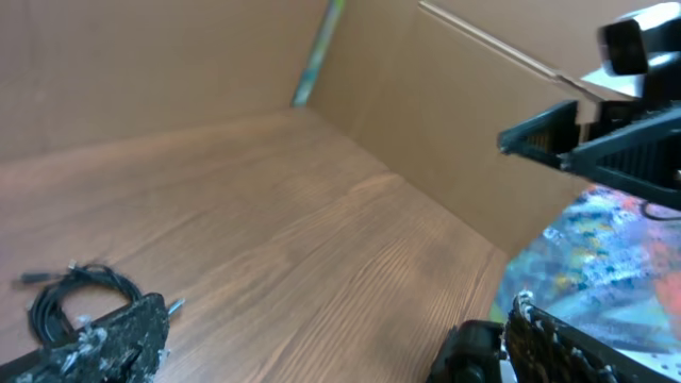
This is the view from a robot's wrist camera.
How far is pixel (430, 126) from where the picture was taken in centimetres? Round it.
About 99 cm

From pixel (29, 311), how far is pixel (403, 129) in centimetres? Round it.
About 90 cm

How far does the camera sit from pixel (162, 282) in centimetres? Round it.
About 52 cm

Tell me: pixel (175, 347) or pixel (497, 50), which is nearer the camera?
Pixel (175, 347)

